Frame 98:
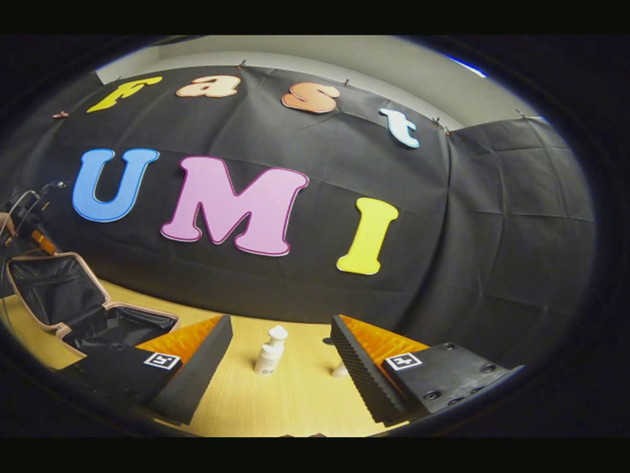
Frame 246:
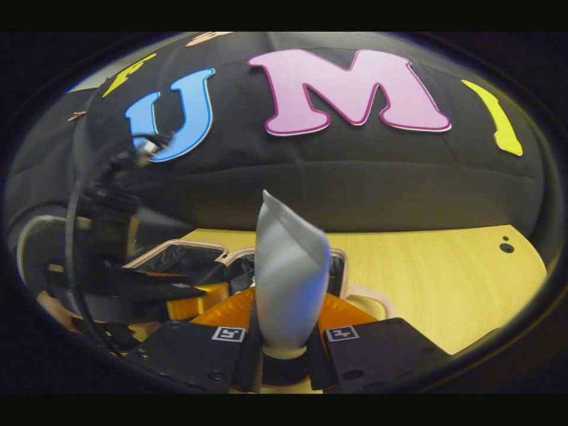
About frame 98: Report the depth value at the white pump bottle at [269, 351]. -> around 33.0 centimetres
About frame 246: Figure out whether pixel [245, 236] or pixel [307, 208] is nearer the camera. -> pixel [307, 208]
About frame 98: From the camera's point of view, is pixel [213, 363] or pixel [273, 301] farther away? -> pixel [273, 301]
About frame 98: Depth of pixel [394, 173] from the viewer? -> around 67.1 centimetres
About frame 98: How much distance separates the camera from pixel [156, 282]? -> around 46.9 centimetres
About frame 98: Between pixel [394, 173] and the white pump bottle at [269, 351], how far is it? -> around 75.1 centimetres
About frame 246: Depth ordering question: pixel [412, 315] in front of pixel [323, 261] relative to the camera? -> no
